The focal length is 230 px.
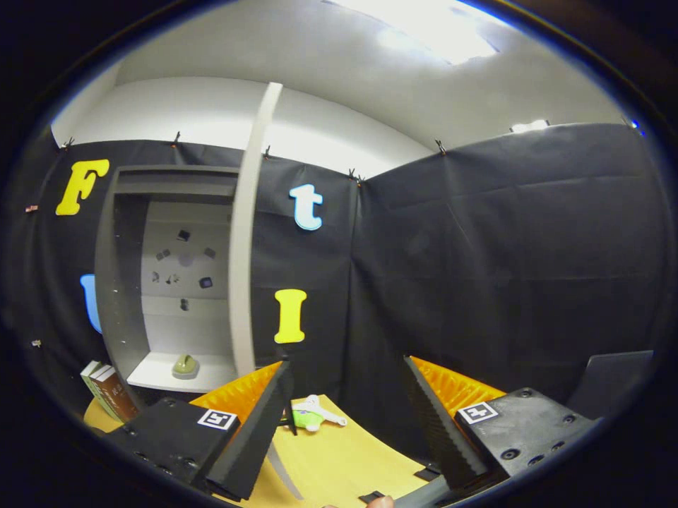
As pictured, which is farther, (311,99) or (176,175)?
(311,99)

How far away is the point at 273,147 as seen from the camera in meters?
1.12

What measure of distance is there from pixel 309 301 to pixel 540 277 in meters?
0.96

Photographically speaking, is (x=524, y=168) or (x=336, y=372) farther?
(x=336, y=372)

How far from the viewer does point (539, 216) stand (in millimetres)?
475

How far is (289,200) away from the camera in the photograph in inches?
43.13

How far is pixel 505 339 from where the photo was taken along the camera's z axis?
20.38 inches

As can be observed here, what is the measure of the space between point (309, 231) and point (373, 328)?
622 mm

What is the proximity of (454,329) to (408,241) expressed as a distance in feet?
1.45

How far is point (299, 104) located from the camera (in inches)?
49.72

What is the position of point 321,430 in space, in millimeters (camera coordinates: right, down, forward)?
(-56, 578, 472)

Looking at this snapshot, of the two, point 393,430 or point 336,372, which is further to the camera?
point 336,372

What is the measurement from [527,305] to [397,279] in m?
0.55

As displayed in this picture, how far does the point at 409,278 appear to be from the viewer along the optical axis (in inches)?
35.12

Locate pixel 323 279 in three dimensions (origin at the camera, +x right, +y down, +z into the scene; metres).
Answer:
(-0.075, 0.145, 1.129)

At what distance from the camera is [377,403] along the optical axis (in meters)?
0.90

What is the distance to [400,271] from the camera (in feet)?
3.09
